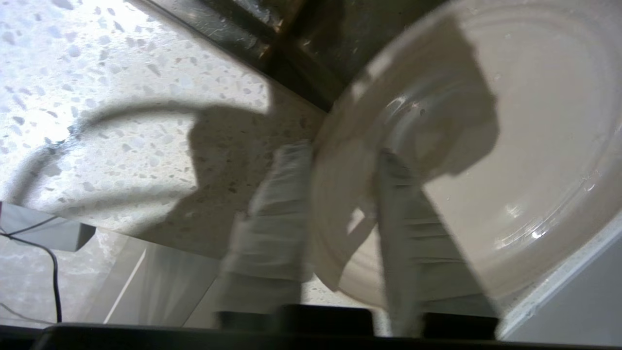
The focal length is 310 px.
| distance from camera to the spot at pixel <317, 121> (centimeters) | 15.1 |
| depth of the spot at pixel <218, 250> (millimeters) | 172 |
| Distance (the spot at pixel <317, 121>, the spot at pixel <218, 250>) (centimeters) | 8.8 |
